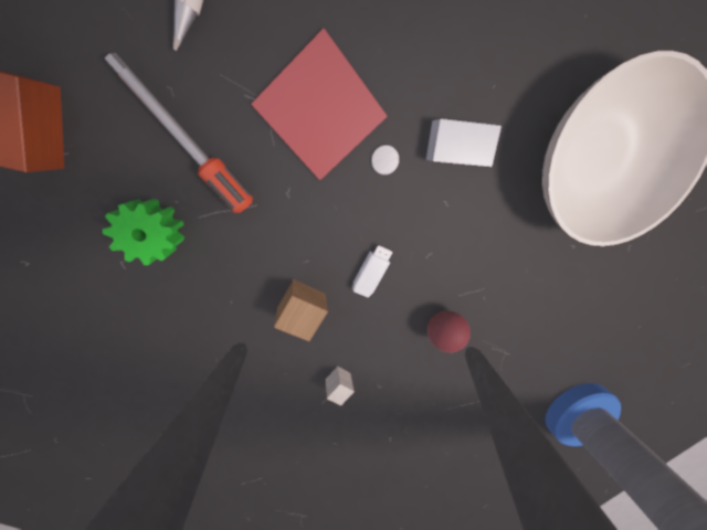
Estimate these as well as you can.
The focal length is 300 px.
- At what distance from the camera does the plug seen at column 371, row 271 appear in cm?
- 27 centimetres
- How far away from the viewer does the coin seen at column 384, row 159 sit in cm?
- 24 centimetres
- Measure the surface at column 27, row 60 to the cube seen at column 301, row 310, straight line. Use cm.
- 24 centimetres
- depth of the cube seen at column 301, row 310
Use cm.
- 25 centimetres
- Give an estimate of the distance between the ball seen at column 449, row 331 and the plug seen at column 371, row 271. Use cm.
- 9 centimetres
